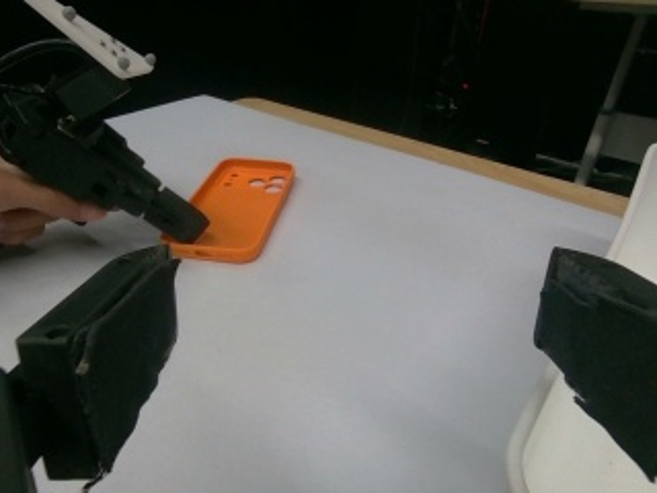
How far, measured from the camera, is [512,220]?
0.376 m

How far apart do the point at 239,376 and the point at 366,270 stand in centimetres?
12.1

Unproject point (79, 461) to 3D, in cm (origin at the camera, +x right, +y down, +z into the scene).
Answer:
(-3.6, 3.1, 6.3)

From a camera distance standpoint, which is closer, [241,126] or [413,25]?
[241,126]

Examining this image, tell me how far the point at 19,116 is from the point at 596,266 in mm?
276

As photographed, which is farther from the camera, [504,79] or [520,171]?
[504,79]

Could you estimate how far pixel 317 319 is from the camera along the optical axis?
26.8 cm

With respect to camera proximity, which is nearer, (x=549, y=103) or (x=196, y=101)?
(x=196, y=101)

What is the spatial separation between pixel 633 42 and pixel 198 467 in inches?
65.08

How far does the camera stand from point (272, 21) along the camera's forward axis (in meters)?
1.486

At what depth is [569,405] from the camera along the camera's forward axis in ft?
0.712

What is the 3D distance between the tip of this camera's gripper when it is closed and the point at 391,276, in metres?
0.198

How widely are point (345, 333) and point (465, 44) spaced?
2.027 metres

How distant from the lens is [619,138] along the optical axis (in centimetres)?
153.6

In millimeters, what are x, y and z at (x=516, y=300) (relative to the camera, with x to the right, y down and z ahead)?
(119, 35, 289)

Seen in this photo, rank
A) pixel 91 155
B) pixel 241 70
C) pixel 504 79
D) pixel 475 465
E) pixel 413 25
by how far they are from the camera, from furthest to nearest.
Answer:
pixel 504 79
pixel 241 70
pixel 413 25
pixel 91 155
pixel 475 465

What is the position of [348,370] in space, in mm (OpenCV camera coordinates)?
(10, 65, 236)

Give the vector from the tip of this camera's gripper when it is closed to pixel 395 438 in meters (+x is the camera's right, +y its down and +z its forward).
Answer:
(0.026, 0.081, 0.091)

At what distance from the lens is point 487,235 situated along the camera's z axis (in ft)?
1.168

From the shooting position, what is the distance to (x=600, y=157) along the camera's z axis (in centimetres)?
175.1

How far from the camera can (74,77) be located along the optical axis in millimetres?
243

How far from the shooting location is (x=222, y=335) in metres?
0.254

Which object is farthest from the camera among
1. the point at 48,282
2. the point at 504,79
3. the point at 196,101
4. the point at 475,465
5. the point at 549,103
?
the point at 504,79

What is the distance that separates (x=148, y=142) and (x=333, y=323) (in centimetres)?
35.5

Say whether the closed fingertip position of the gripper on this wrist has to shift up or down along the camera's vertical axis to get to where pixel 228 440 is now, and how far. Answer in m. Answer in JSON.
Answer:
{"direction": "down", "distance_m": 0.081}

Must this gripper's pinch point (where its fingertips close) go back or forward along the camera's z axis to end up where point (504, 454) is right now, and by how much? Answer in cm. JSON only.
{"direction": "forward", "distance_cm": 8.6}

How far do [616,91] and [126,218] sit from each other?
1598 mm
